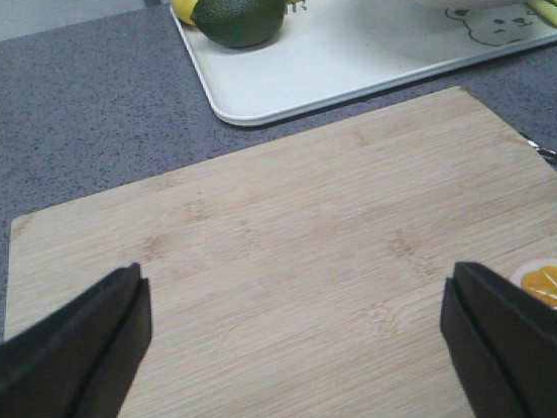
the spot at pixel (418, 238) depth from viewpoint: 282 mm.
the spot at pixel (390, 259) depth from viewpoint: 273 mm.
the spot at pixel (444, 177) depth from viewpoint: 313 mm.
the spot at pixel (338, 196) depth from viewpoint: 310 mm.
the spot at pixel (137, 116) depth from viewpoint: 418 mm.
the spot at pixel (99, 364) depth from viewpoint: 90 mm.
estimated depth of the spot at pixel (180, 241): 296 mm.
